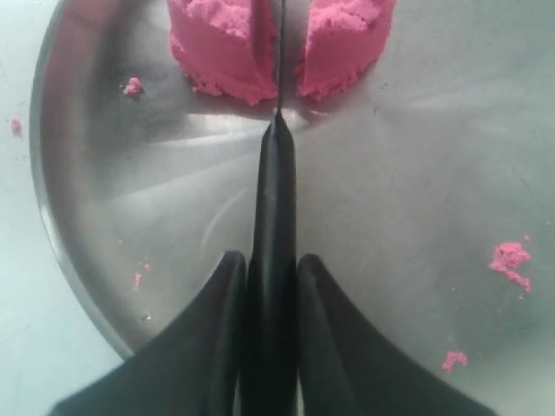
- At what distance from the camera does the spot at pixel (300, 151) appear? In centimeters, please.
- about 16.8 centimeters
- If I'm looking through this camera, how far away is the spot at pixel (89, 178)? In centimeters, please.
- about 16.4 centimeters
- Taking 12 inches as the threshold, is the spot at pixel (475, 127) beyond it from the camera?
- no
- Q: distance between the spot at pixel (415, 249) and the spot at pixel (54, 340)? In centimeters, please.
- about 13.2 centimeters
